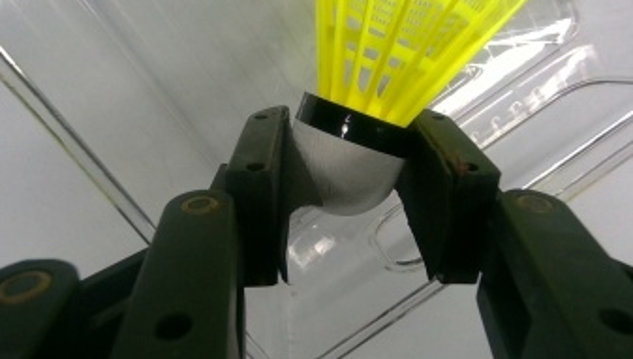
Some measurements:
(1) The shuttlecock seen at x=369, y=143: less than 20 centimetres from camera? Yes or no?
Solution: yes
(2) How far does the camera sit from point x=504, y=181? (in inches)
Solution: 6.9 inches
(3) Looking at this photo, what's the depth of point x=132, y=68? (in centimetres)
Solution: 14.1 centimetres
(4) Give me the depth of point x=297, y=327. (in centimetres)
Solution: 17.9 centimetres
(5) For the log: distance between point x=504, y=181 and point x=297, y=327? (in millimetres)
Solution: 110 millimetres
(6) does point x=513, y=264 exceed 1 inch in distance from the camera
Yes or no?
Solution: yes
